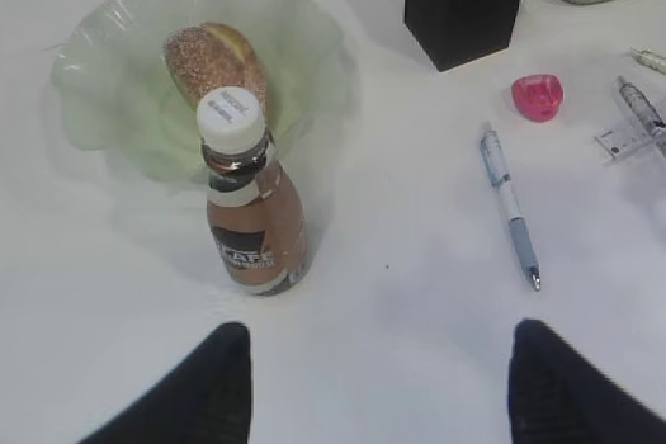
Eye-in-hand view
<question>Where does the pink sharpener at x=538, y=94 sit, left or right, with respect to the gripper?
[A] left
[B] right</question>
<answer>B</answer>
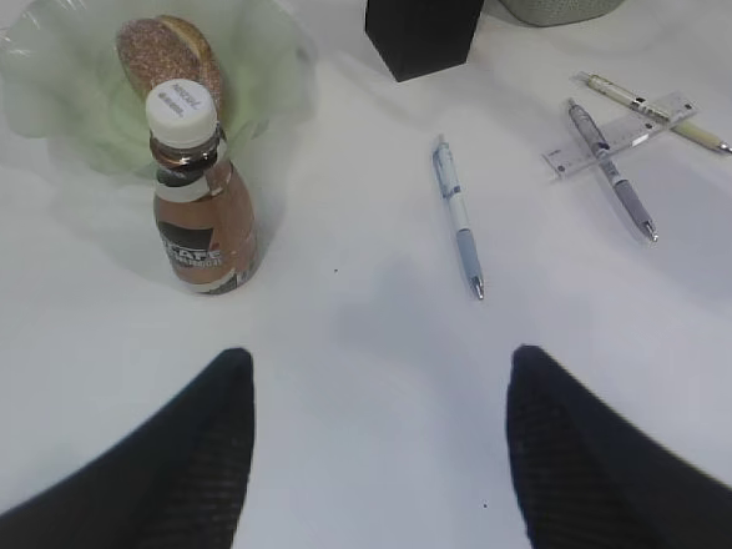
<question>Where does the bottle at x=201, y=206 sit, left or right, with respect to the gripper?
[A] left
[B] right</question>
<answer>A</answer>
